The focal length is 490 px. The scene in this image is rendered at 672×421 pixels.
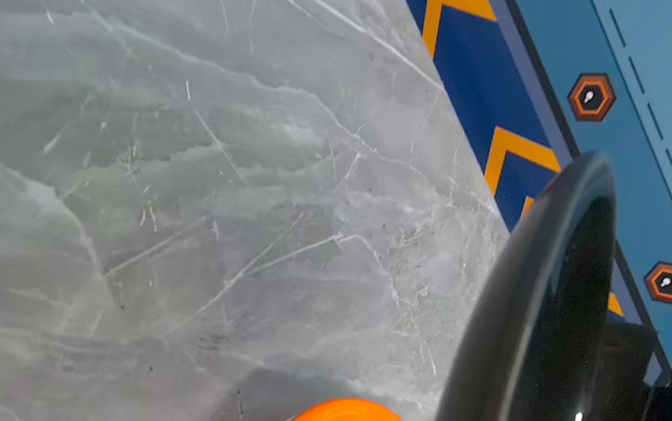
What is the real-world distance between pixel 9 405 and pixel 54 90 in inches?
5.75

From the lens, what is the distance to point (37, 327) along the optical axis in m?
0.239

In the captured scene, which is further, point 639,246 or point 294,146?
point 639,246

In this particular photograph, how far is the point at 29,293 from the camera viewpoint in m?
0.242

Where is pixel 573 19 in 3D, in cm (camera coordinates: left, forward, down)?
(-23.4, 48.4, -17.2)

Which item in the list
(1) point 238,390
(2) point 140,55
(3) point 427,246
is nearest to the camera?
(1) point 238,390

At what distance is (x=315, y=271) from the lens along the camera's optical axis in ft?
1.110

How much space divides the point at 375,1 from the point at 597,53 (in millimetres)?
218

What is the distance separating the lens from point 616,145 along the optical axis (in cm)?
47.7

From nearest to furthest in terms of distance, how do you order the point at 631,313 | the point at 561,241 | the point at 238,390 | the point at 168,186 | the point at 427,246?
the point at 561,241 → the point at 238,390 → the point at 168,186 → the point at 427,246 → the point at 631,313

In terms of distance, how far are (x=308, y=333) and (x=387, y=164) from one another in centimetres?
16.5

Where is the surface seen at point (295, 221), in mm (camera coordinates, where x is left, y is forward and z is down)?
(25, 344, 9)

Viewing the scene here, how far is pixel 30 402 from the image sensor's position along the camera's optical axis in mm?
226

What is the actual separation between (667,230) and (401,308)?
302mm

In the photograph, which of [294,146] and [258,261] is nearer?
[258,261]

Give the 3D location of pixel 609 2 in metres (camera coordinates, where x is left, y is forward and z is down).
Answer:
(-0.257, 0.458, -0.179)

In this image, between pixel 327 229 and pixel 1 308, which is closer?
pixel 1 308

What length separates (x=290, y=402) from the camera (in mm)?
292

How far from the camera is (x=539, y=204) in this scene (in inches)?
3.21

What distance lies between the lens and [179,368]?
0.870 feet

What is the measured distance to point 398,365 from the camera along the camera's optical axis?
0.352m

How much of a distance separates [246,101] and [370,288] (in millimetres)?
146

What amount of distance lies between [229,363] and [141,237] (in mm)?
78
